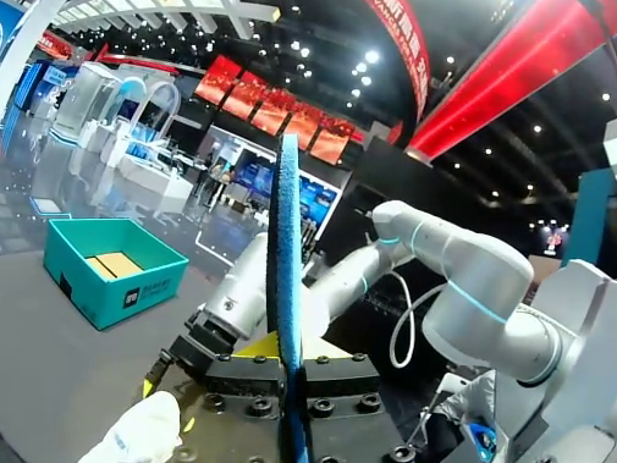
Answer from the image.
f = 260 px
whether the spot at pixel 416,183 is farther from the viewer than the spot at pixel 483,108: no
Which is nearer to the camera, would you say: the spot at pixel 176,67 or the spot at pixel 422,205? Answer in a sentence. When the spot at pixel 176,67 and the spot at pixel 422,205 are compared by distance to the camera, the closer is the spot at pixel 422,205.
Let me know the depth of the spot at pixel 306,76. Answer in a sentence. The photo places the spot at pixel 306,76 at a depth of 19.4 ft.
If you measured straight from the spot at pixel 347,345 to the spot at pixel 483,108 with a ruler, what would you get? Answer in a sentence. In the real scene, the spot at pixel 347,345 and the spot at pixel 483,108 are separated by 12.6 ft, point to point.
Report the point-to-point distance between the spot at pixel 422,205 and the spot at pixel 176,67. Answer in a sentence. In the real scene, the spot at pixel 422,205 and the spot at pixel 176,67 are separated by 25.4 ft, point to point.
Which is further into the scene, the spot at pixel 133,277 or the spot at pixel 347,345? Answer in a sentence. Of the spot at pixel 133,277 and the spot at pixel 347,345, the more distant from the viewpoint is the spot at pixel 347,345.
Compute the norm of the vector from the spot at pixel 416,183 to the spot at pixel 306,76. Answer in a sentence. Taking depth into account, the spot at pixel 416,183 and the spot at pixel 306,76 are 17.2 ft apart.
